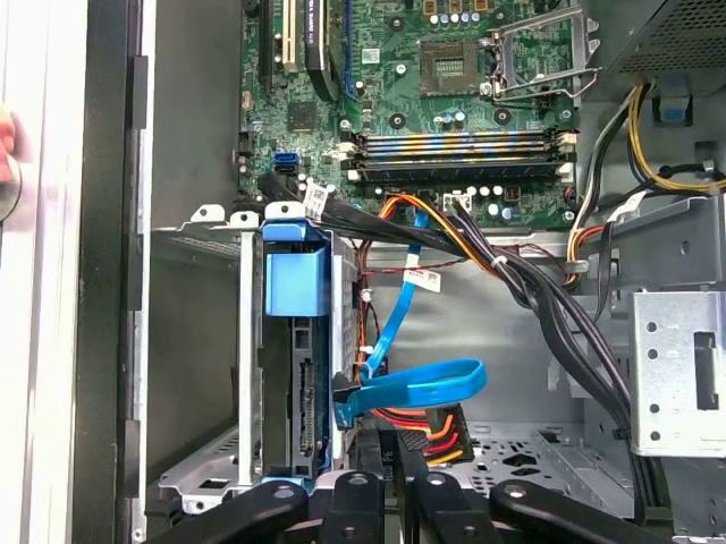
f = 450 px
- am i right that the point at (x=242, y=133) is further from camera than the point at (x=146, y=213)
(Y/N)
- Y.
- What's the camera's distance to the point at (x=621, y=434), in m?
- 0.196 m.
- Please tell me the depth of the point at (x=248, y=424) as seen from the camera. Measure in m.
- 0.191 m.
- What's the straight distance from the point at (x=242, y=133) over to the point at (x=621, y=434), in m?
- 0.303 m.
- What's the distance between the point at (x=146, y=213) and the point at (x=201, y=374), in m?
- 0.126 m.
